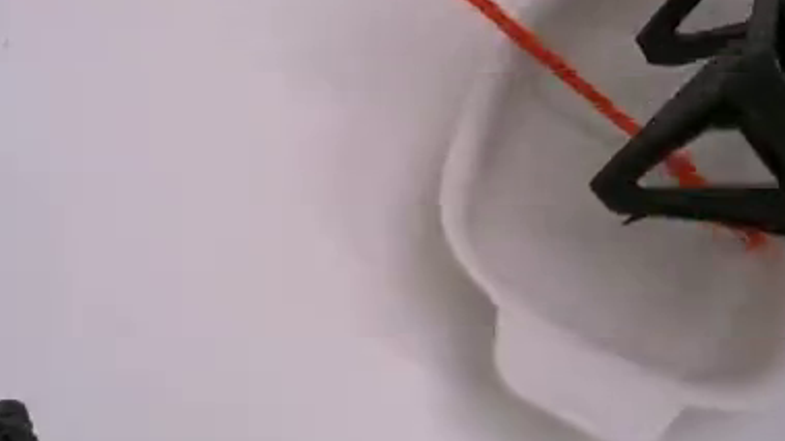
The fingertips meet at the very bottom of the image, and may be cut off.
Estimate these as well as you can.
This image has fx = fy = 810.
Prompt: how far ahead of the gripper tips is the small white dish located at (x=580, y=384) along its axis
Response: about 12.3 cm

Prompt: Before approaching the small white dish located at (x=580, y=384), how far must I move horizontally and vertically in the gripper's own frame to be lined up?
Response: right 4.6 cm / down 10.4 cm

